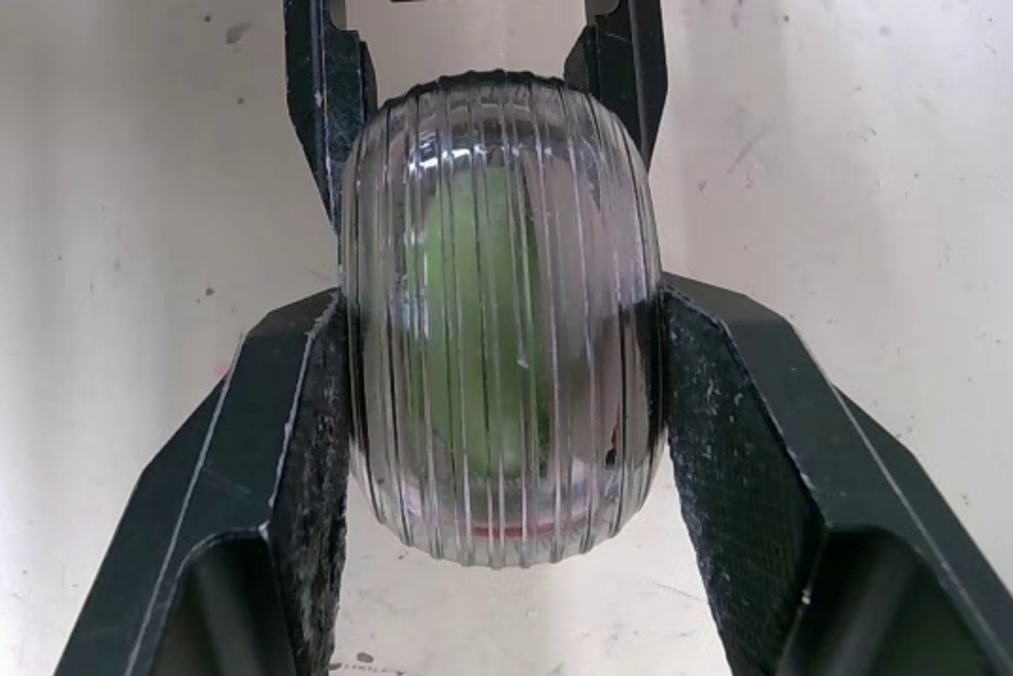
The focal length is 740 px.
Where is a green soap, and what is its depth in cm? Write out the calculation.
Location: (472, 259)
Edge pixels: (461, 170), (492, 476)
Size in the image = √((492 - 461)² + (476 - 170)²) = 308 px
Actual size ≈ 3.7 cm
Depth = focal length · actual size / size in the image = 740 · 3.7 / 308 = 8.9 cm
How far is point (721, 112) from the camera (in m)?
0.20
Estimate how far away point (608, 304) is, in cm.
8.8
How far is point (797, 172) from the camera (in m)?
0.20
